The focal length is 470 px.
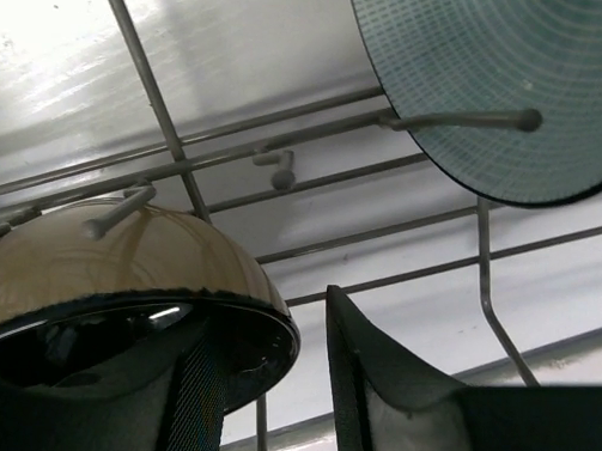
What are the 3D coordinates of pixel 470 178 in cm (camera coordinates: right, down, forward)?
(4.3, -1.2, 11.8)

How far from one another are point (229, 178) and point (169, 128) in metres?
0.033

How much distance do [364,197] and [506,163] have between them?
113mm

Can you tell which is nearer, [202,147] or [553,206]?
[553,206]

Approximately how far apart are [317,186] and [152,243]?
0.107 m

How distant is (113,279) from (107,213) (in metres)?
0.027

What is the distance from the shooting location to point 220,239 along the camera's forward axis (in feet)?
0.455

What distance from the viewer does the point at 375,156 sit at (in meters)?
0.209

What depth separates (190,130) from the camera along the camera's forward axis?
0.197 metres

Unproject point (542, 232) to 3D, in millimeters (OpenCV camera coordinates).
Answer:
(122, 4, 236)

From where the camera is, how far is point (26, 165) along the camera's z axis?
200 mm

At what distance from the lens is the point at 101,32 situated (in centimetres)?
17.6

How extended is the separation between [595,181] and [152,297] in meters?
0.091

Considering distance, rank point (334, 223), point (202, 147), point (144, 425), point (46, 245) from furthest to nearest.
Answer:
point (334, 223) → point (202, 147) → point (46, 245) → point (144, 425)

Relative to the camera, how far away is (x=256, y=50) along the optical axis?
18.4 centimetres

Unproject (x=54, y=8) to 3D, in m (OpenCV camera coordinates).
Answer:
(-0.090, -0.079, 0.171)

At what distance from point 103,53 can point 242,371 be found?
13.2cm

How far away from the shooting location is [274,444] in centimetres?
30.2

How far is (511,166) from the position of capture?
0.106 meters

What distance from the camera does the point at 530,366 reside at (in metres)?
0.282

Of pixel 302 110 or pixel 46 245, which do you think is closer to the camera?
pixel 46 245

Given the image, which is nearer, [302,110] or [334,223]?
[302,110]

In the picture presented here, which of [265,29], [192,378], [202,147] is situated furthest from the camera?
[202,147]
